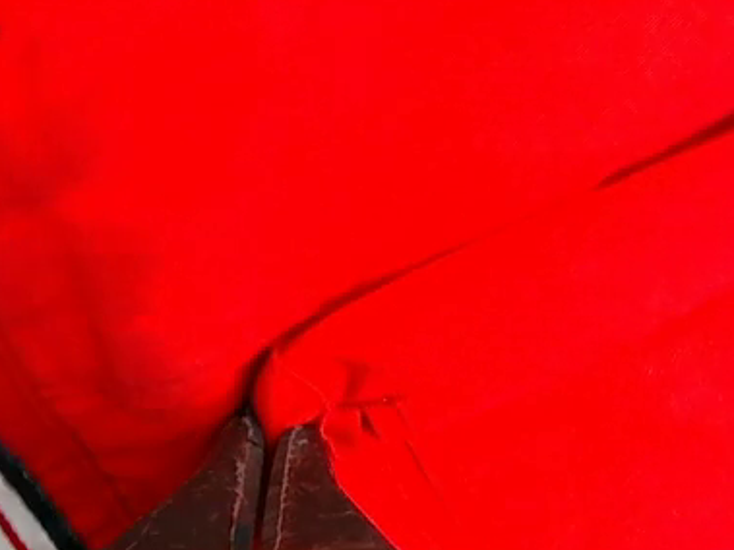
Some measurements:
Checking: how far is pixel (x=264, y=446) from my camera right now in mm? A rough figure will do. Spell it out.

One hundred twenty-seven millimetres

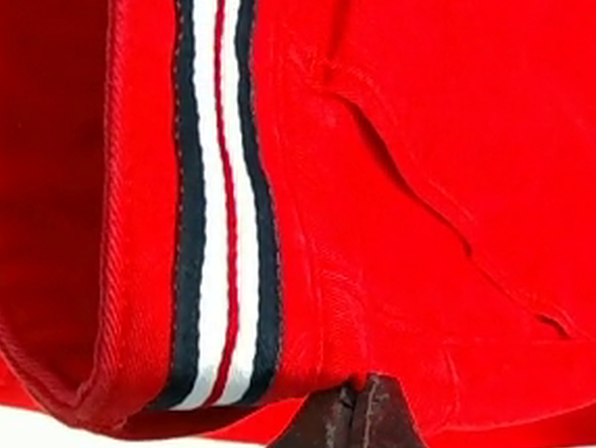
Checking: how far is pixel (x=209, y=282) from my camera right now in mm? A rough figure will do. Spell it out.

One hundred thirty-four millimetres

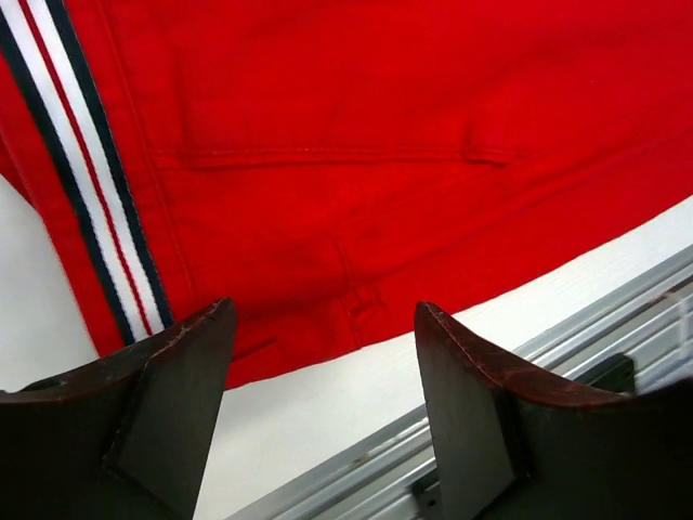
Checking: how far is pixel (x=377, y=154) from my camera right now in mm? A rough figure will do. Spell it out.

One hundred eighty-eight millimetres

